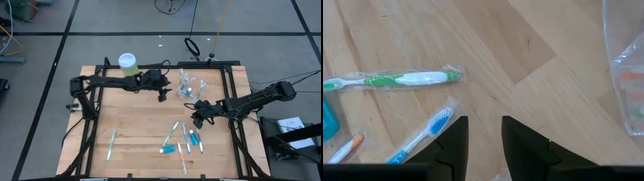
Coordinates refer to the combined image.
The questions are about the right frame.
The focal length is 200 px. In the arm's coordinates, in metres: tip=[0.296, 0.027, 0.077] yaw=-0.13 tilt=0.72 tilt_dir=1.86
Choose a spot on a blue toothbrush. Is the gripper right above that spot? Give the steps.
Blue toothbrush: at (422, 134)
Spot straight below the gripper: (507, 133)
Gap right in the picture ~ -0.085 m
Gap up in the picture ~ 0.001 m
Picture right, in the arm's axes = (cos(yaw), sin(yaw)) = (cos(-0.13), sin(-0.13)) = (0.992, -0.130)
Picture up, in the arm's axes = (-sin(yaw), cos(yaw)) = (0.130, 0.992)
Move = gap right * picture right + gap up * picture up = -0.085 * (0.992, -0.130) + 0.001 * (0.130, 0.992) = (-0.084, 0.012) m
Goal = tip + move = (0.296, 0.027) + (-0.084, 0.012) = (0.212, 0.039) m
Length of the move = sqrt((-0.084)**2 + 0.012**2) = 0.085 m
Lined up (within 0.02 m)? 0.085 >= 0.02, so no
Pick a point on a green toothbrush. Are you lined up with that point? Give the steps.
Green toothbrush: at (388, 79)
Spot straight below the gripper: (507, 133)
Gap right in the picture ~ -0.129 m
Gap up in the picture ~ 0.063 m
Picture right, in the arm's axes = (cos(yaw), sin(yaw)) = (cos(-0.13), sin(-0.13)) = (0.992, -0.130)
Picture up, in the arm's axes = (-sin(yaw), cos(yaw)) = (0.130, 0.992)
Move = gap right * picture right + gap up * picture up = -0.129 * (0.992, -0.130) + 0.063 * (0.130, 0.992) = (-0.120, 0.079) m
Goal = tip + move = (0.296, 0.027) + (-0.120, 0.079) = (0.176, 0.106) m
Length of the move = sqrt((-0.120)**2 + 0.079**2) = 0.144 m
Lined up (within 0.02 m)? 0.144 >= 0.02, so no
